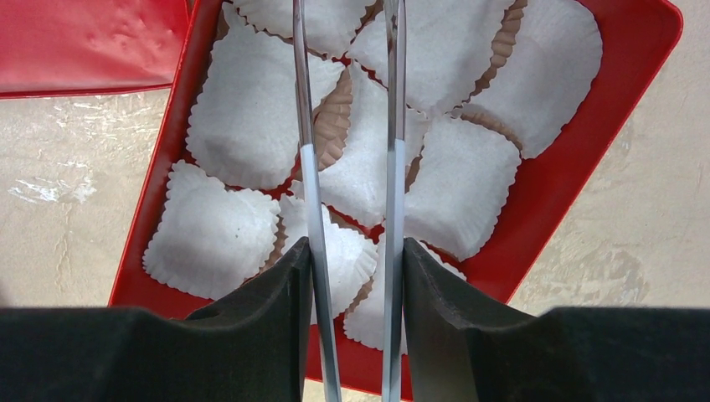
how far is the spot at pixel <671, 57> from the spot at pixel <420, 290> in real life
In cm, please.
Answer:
Approximately 26cm
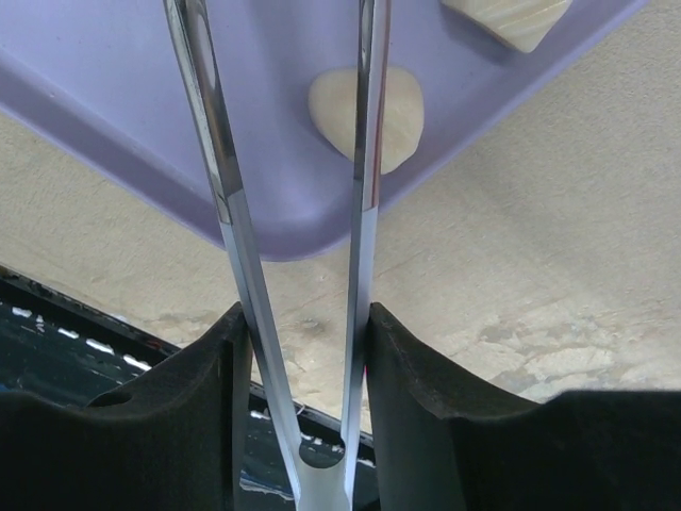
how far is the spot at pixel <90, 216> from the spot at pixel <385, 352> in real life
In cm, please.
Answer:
Approximately 12cm
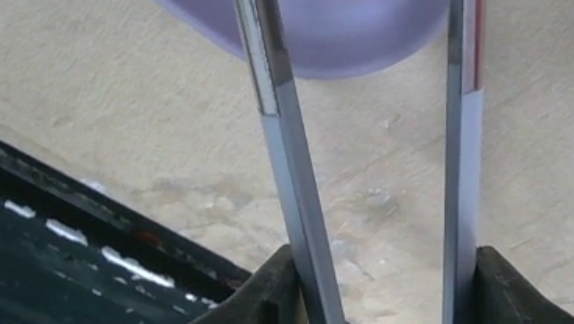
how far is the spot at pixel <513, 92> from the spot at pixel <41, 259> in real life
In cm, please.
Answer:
Approximately 16cm
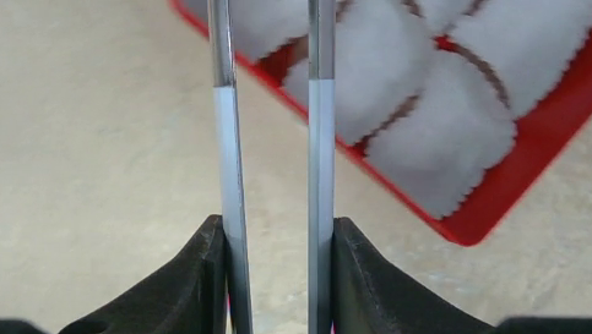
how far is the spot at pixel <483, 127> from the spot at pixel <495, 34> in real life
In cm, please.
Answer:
Approximately 5cm
